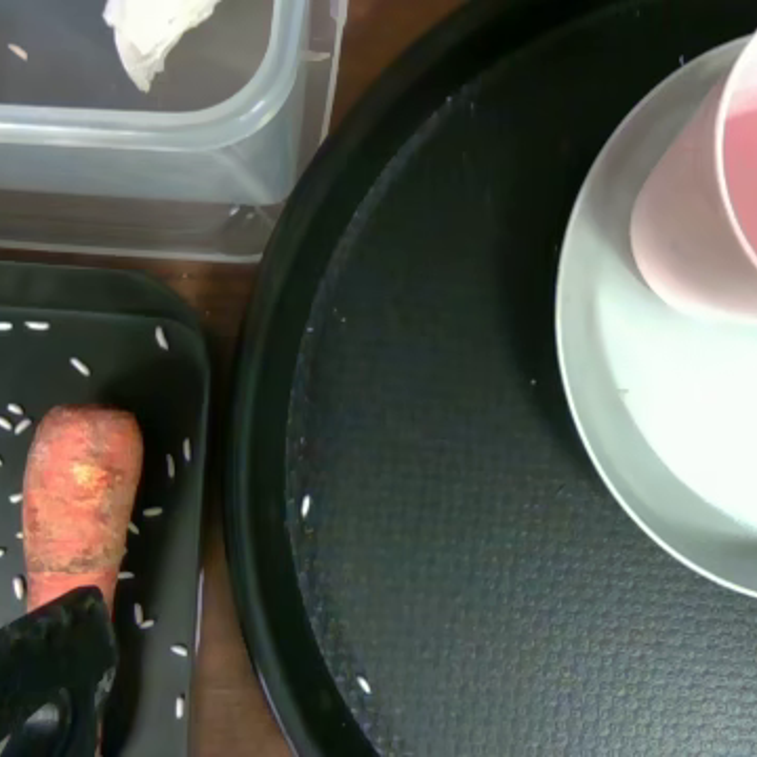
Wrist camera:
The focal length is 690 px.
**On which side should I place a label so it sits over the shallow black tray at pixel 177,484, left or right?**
left

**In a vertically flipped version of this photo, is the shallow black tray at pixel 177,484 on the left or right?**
left

